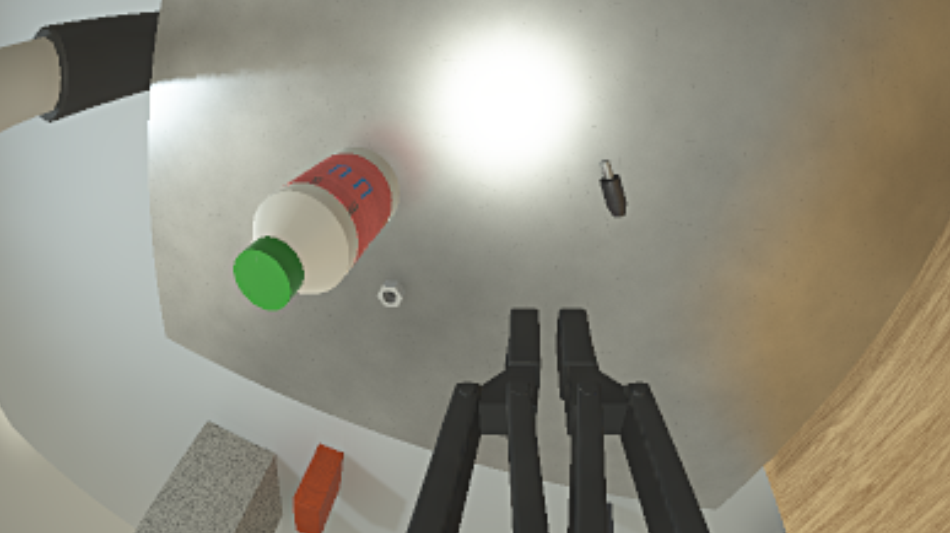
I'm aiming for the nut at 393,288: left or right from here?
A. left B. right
A
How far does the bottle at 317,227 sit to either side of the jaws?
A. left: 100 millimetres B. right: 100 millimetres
A
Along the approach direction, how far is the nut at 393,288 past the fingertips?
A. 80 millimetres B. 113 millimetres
B
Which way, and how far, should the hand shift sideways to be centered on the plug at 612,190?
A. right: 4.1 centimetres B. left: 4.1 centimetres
A
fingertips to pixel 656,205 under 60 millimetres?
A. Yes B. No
B
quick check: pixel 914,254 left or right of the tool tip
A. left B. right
B
